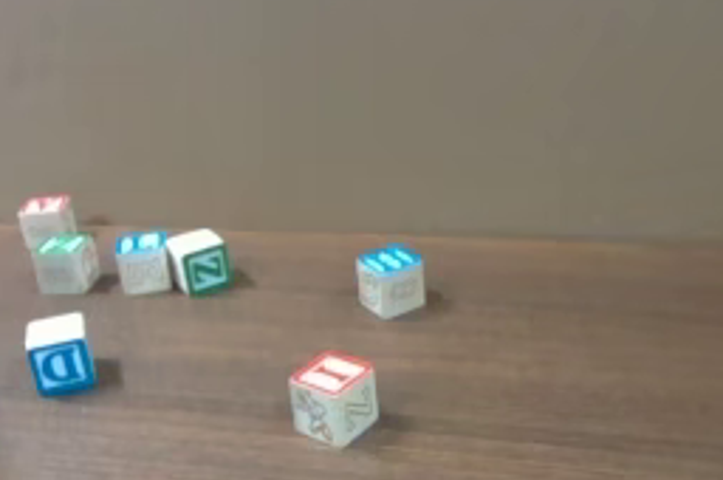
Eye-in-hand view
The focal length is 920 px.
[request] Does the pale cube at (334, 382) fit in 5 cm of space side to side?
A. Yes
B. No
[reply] A
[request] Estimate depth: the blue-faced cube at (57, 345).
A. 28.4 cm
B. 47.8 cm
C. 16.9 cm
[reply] B
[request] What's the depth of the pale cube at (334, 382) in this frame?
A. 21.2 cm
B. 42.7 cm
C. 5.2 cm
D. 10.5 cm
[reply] B
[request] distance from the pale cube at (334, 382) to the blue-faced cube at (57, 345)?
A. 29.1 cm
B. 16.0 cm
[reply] B
